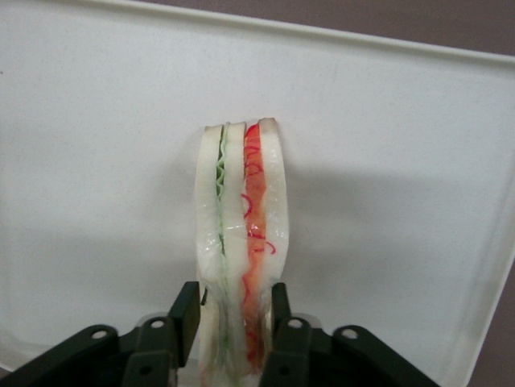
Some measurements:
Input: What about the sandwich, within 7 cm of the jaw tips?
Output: yes
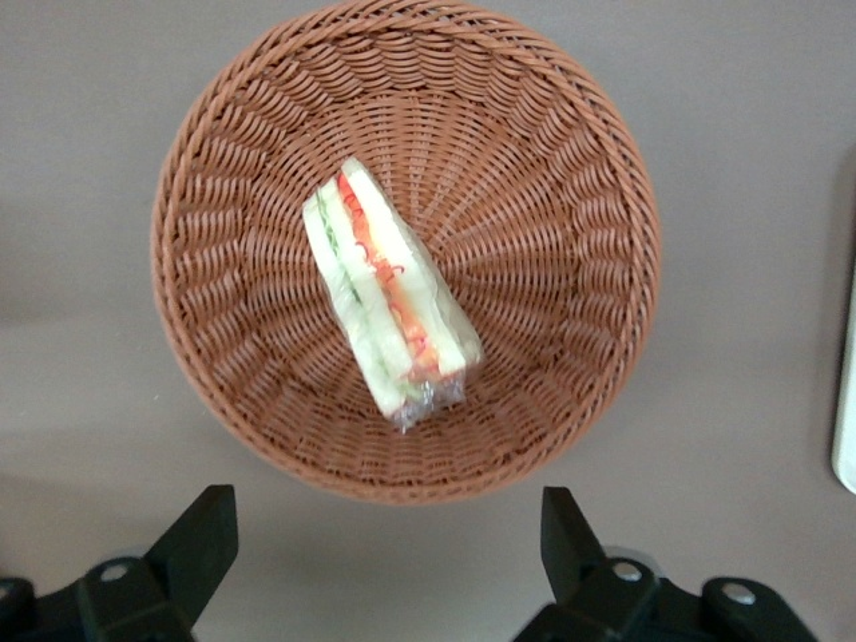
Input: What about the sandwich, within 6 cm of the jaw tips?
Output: no
